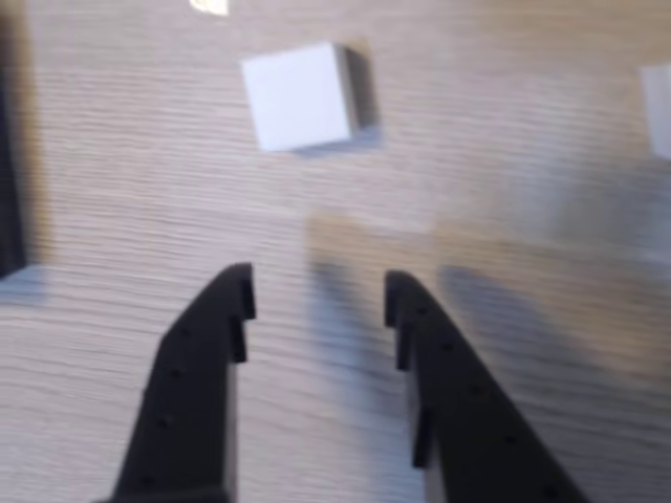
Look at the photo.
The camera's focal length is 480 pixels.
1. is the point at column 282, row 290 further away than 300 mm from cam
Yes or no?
No.
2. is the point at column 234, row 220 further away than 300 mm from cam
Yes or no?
No.
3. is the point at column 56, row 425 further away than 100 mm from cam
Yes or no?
Yes.
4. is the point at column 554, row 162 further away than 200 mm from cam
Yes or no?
No.
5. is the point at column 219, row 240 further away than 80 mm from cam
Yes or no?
Yes.
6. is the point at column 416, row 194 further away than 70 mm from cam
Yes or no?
Yes.
